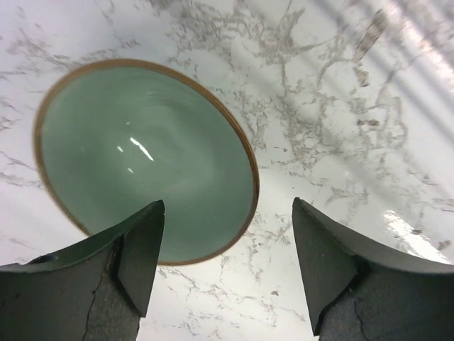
the bowl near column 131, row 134 depth from viewpoint ... 0.174 meters.
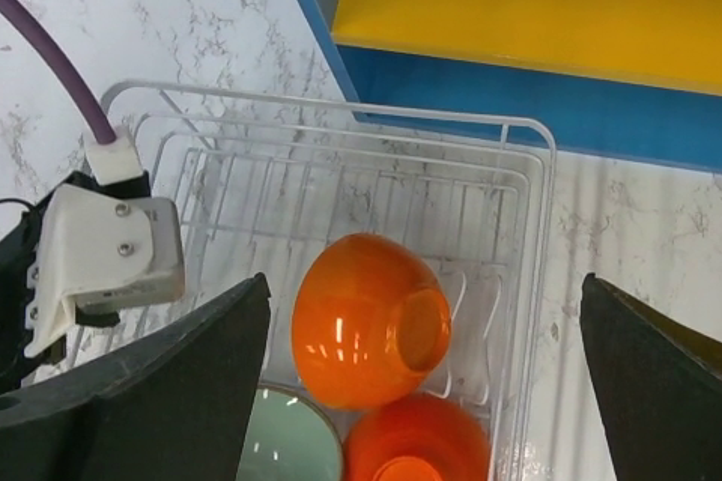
the orange bowl near column 370, row 311 depth from viewpoint ... 0.340 meters.
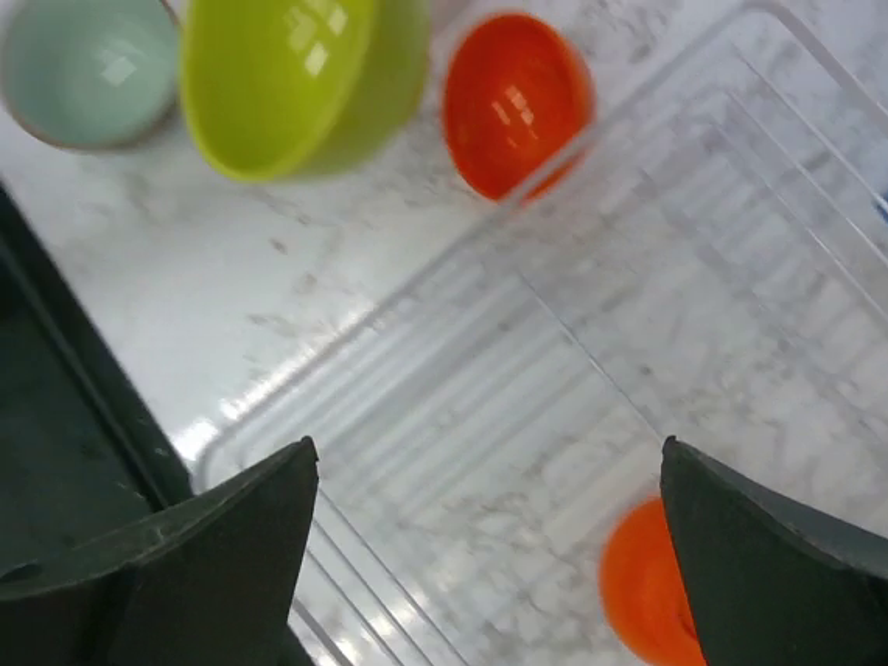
the yellow-green bowl near column 296, row 86 depth from viewpoint ... 0.247 meters.
